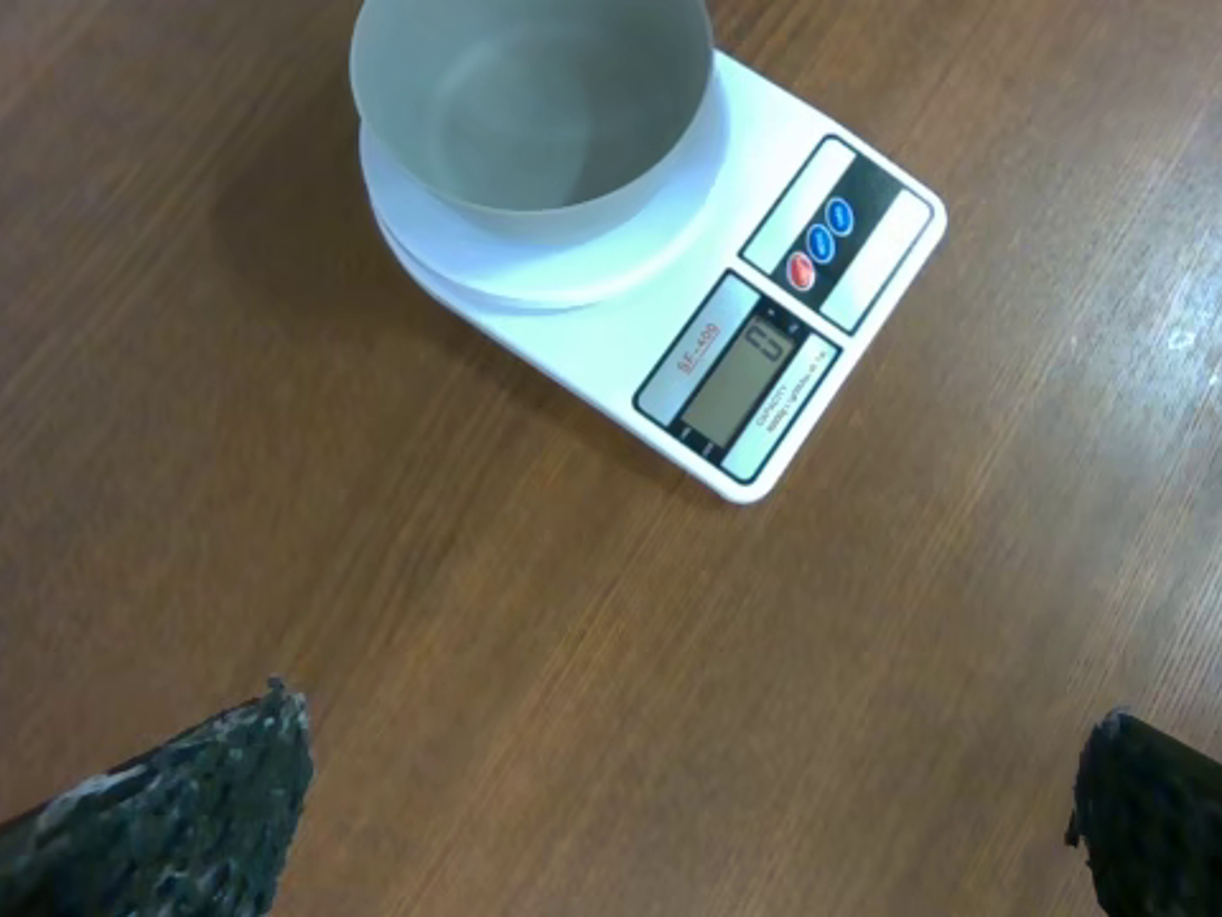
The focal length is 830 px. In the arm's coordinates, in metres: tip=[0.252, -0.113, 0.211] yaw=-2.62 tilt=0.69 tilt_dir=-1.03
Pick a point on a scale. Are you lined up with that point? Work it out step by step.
Scale: at (770, 317)
Spot straight below the gripper: (712, 686)
Error right in the picture ~ 0.021 m
Error up in the picture ~ 0.140 m
Picture right, in the arm's axes = (cos(yaw), sin(yaw)) = (cos(-2.62), sin(-2.62)) = (-0.867, -0.498)
Picture up, in the arm's axes = (-sin(yaw), cos(yaw)) = (0.498, -0.867)
Move = error right * picture right + error up * picture up = 0.021 * (-0.867, -0.498) + 0.140 * (0.498, -0.867) = (0.052, -0.132) m
Goal = tip + move = (0.252, -0.113) + (0.052, -0.132) = (0.304, -0.245) m
Length of the move = sqrt(0.052**2 + (-0.132)**2) = 0.142 m
Lined up (within 0.02 m)? 0.142 >= 0.02, so no
